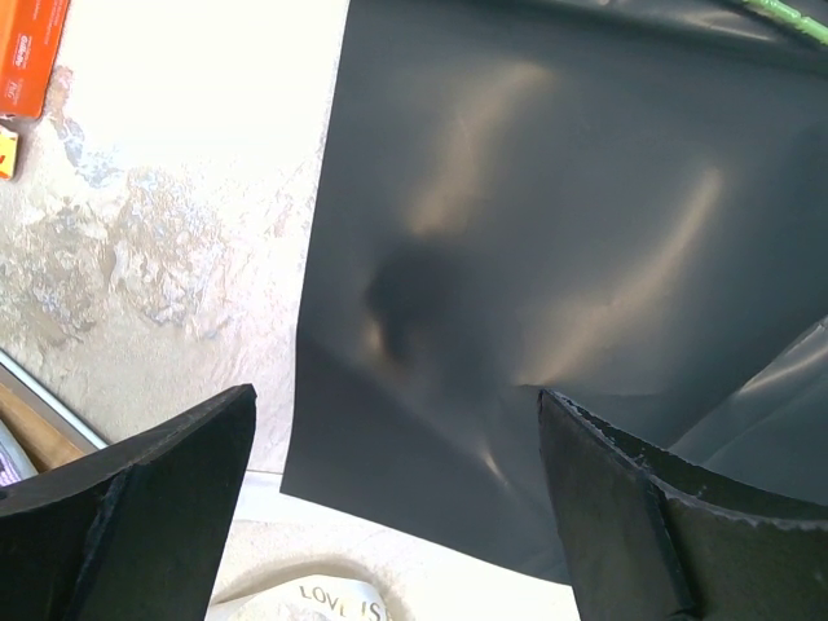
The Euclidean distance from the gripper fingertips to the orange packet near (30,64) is 0.220 meters.
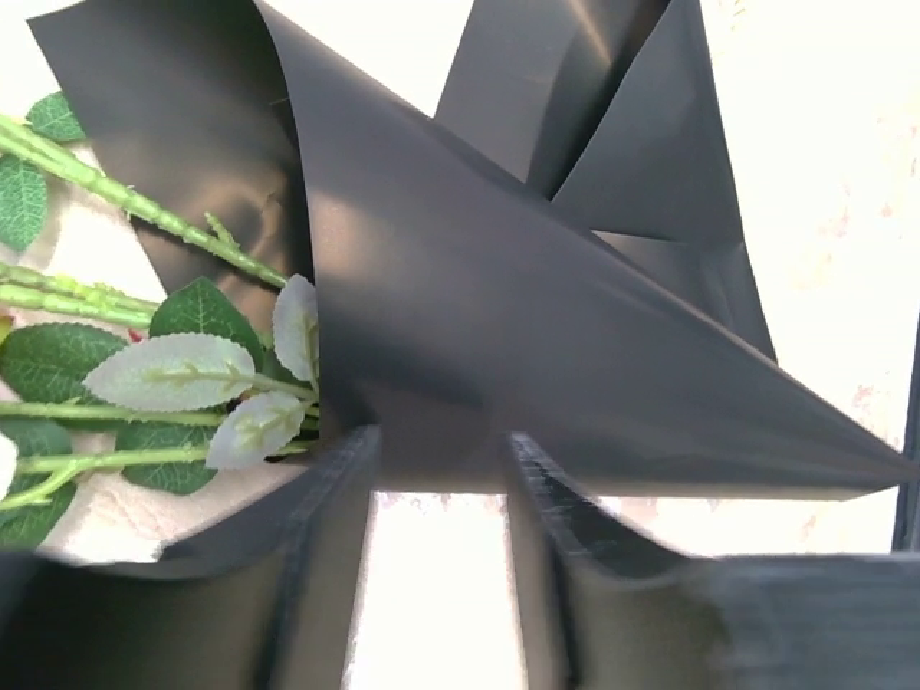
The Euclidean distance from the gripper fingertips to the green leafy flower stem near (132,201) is 0.123 meters.
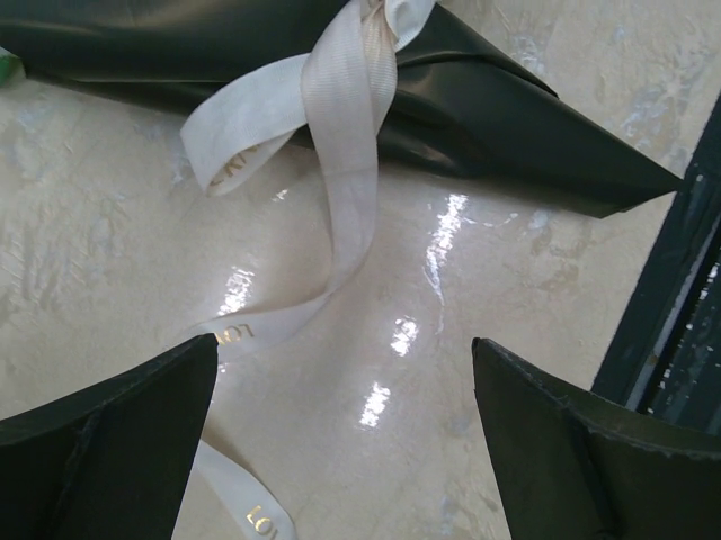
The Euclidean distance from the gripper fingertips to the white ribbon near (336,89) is 0.094 meters.
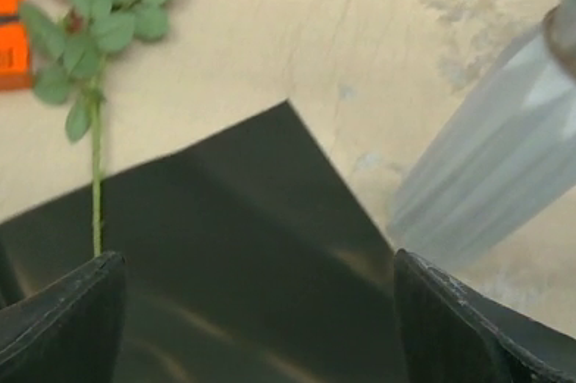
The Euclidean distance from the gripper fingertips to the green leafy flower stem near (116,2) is 0.412 meters.
